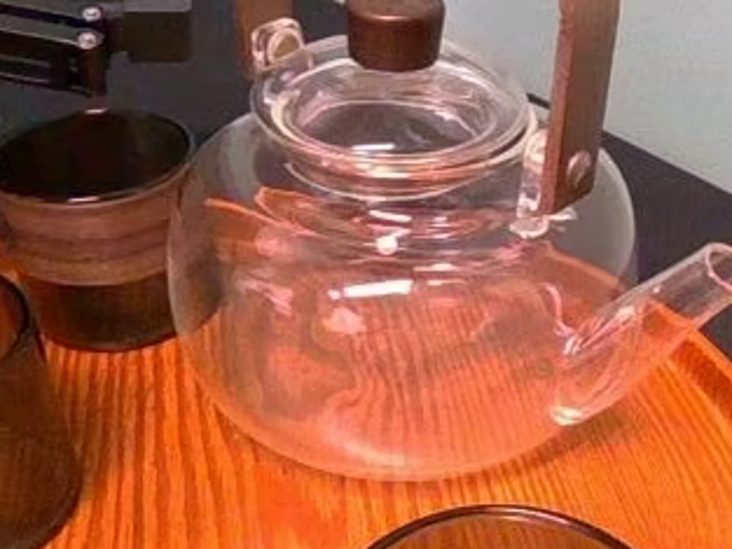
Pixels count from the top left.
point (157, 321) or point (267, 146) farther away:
point (157, 321)
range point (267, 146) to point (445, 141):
51 millimeters
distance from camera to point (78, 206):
291 millimeters
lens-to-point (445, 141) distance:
244 millimeters
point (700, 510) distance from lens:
250 millimeters
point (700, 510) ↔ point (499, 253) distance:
96 millimeters
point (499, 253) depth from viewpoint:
234 millimeters
